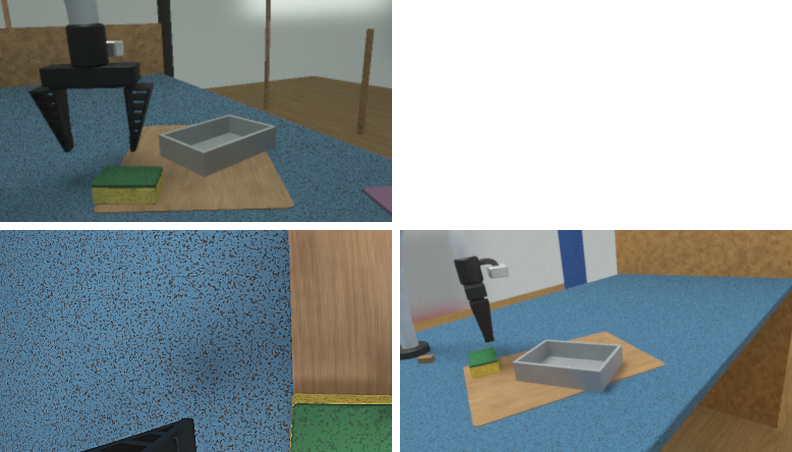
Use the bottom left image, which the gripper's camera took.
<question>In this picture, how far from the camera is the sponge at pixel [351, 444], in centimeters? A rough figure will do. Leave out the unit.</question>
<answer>15</answer>
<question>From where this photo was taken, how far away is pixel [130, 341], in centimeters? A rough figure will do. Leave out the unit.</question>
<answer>22</answer>
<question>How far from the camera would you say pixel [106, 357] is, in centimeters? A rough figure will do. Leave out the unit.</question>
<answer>23</answer>
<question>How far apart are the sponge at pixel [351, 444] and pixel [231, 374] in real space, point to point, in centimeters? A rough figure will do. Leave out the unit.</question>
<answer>9</answer>
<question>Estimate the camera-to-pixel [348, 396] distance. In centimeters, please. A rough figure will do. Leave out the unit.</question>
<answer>17</answer>
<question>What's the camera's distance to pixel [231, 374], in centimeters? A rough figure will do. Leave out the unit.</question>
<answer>20</answer>
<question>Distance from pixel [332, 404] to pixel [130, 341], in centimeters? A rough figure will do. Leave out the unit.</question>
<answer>14</answer>
